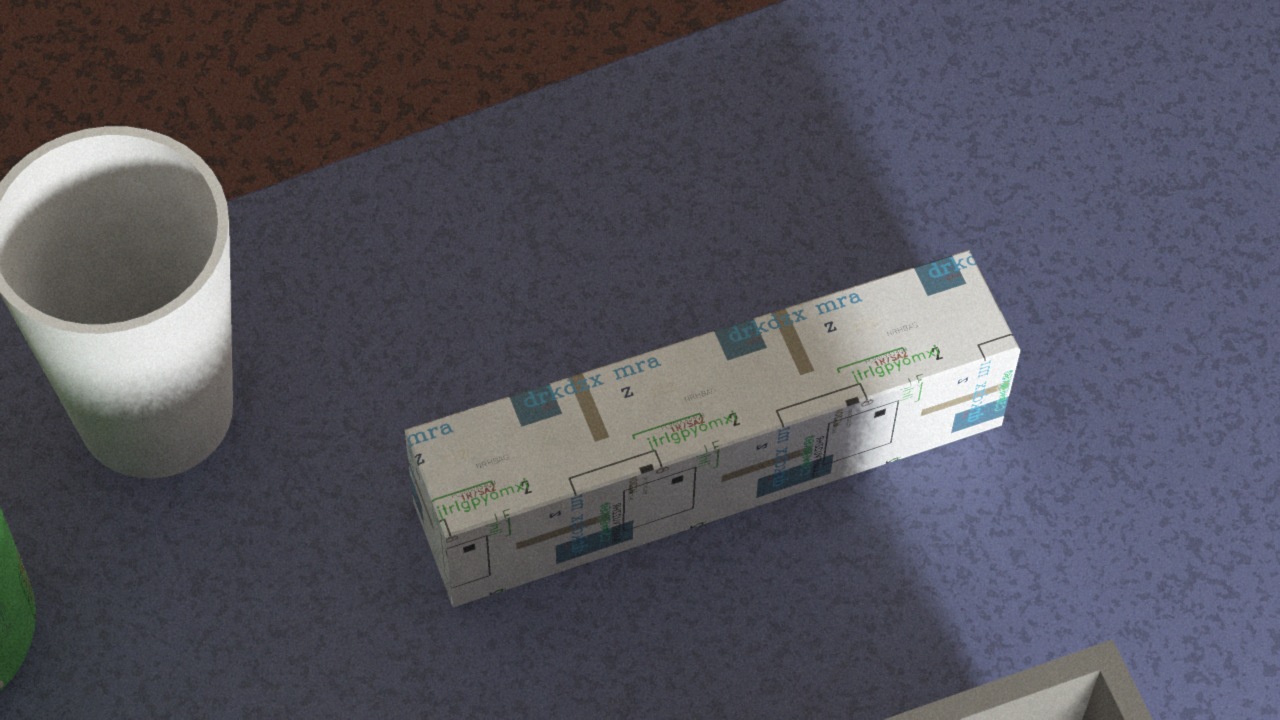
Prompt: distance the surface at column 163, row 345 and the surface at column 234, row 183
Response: 923 mm

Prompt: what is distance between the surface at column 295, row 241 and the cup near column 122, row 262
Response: 75 mm

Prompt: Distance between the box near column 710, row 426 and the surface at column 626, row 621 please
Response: 67 mm

